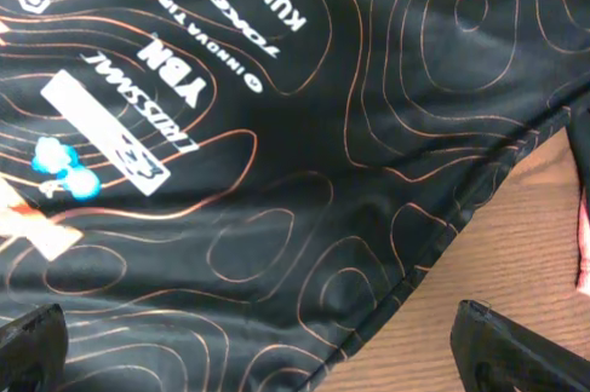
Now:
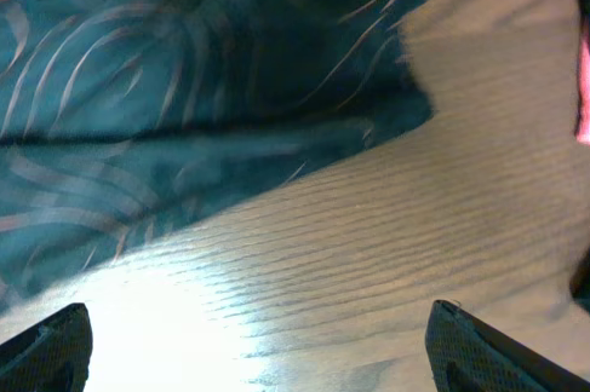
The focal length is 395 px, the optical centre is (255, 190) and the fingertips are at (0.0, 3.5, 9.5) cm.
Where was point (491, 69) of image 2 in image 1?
[504, 218]
